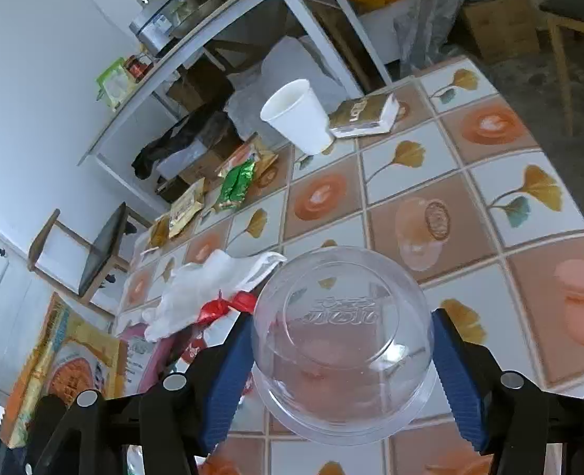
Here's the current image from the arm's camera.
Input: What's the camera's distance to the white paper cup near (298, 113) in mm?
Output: Approx. 361 millimetres.
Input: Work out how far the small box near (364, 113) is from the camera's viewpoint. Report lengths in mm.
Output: Approx. 350 millimetres.
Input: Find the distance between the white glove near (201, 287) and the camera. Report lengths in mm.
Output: Approx. 315 millimetres.
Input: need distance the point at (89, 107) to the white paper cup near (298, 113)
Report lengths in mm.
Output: Approx. 2082 millimetres.
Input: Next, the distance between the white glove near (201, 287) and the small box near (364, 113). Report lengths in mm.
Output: Approx. 262 millimetres.
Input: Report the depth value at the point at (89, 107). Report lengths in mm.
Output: Approx. 1732 millimetres.
